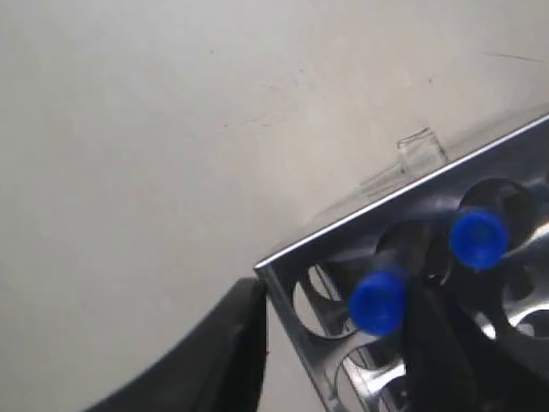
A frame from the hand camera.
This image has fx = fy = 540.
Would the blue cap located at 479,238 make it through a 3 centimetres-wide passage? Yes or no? Yes.
